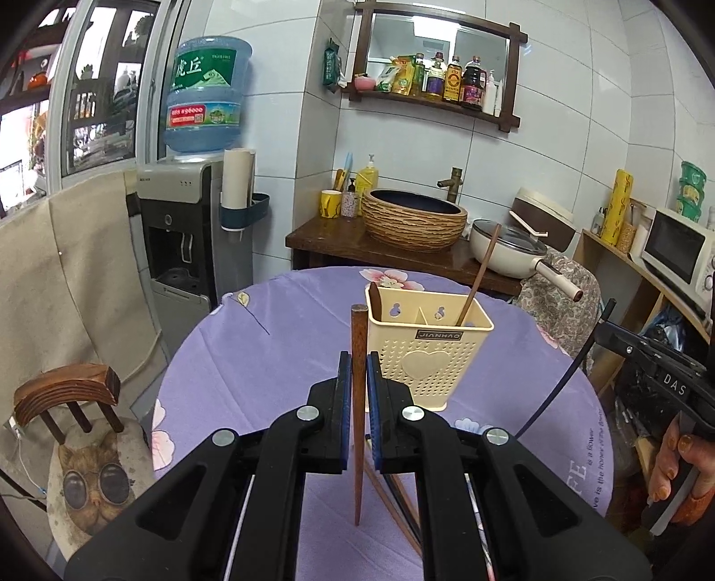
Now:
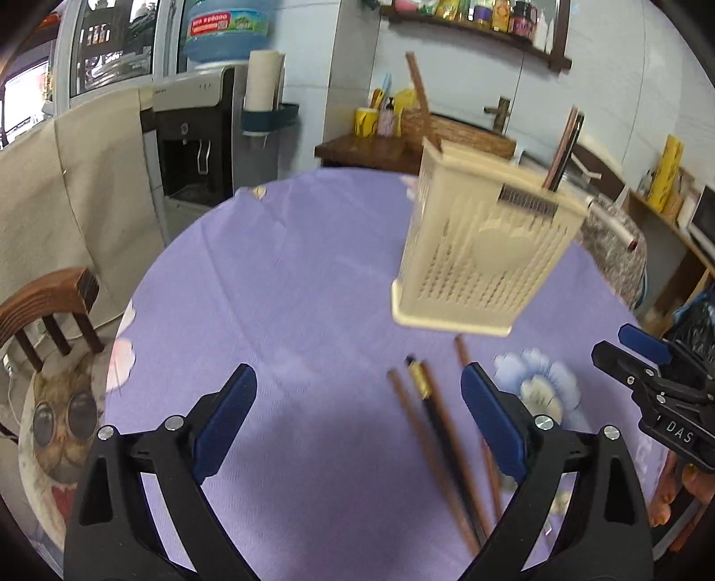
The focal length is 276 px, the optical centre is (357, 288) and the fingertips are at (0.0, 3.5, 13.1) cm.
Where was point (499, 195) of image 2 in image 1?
[416, 335]
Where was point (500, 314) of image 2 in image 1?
[434, 397]
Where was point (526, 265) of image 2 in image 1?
[446, 367]
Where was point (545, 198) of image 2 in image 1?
[451, 330]
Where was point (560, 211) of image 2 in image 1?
[466, 333]
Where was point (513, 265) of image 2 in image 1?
[436, 369]
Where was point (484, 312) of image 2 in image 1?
[420, 398]
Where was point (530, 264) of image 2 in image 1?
[450, 365]
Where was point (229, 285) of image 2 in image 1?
[234, 386]
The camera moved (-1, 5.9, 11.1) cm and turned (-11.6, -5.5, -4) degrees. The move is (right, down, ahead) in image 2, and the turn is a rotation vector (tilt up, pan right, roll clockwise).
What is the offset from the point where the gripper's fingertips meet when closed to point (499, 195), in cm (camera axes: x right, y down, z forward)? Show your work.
In image 1: (416, 335)
Lens distortion: too large to triangulate
Depth ~ 16.1 cm
Right of the camera ~ 9.6 cm
Down from the camera ~ -6.3 cm
Offset = (right, down, depth) - fingertips = (9.6, -6.3, 16.1) - (0.0, 3.5, 13.1) = (9.6, -9.8, 3.0) cm
Between the fingers? no
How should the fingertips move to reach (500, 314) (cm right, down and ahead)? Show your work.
In image 1: (434, 397)
Lens distortion: too large to triangulate
Depth ~ 24.3 cm
Right of the camera ~ 14.0 cm
Down from the camera ~ 2.5 cm
Offset = (right, down, depth) - fingertips = (14.0, 2.5, 24.3) - (0.0, 3.5, 13.1) = (14.0, -1.0, 11.2) cm
Between the fingers? no
